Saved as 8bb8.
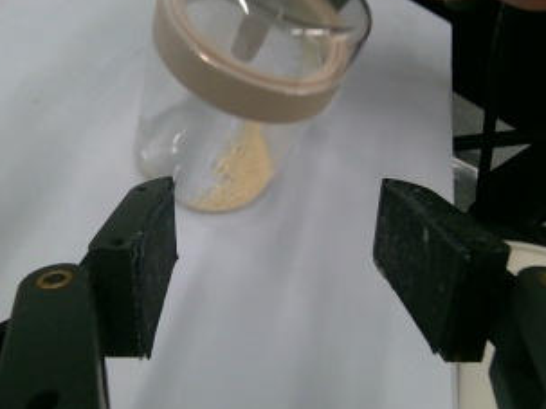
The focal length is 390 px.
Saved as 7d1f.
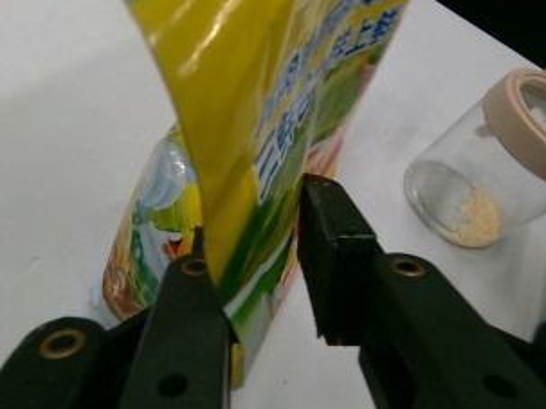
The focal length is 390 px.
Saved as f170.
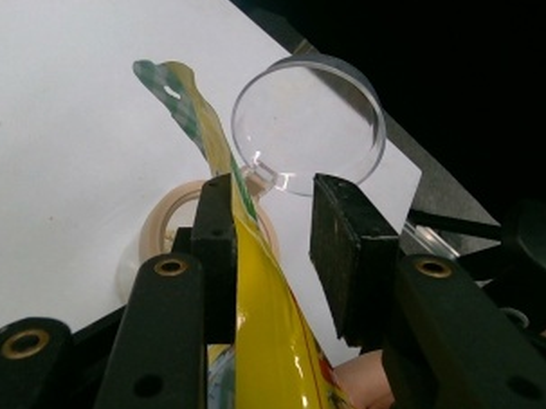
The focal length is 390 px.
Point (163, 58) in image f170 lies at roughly 36 cm from the camera.
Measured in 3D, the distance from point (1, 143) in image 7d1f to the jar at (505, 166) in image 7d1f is 28 cm.
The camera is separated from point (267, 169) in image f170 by 23 cm.
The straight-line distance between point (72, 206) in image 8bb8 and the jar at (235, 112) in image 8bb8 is 10 cm.
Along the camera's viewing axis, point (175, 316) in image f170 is 6 cm out.
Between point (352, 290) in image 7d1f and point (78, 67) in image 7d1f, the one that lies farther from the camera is point (78, 67) in image 7d1f.
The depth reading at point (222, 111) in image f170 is 37 cm.
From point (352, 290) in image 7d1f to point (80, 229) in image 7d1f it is 16 cm.
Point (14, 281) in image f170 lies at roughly 23 cm from the camera.
